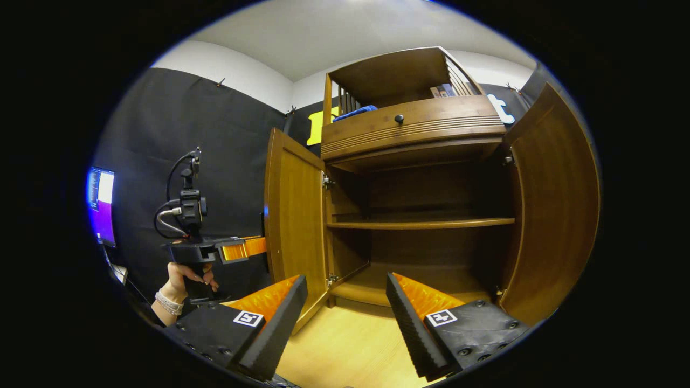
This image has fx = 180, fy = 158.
Input: Which is closer: the spot at (412, 173), the spot at (257, 187)?
Output: the spot at (412, 173)
Input: Kindly provide the distance between the spot at (262, 318) and the spot at (270, 125).
Output: about 1.410 metres
Input: Could you estimate how far the spot at (383, 324) is from the camera?
Output: about 0.407 metres
Input: How far into the scene is the spot at (270, 125), counting from the camera?
Output: about 1.146 metres
Input: How far is the spot at (383, 324) from the spot at (425, 171)?
Output: about 0.723 metres
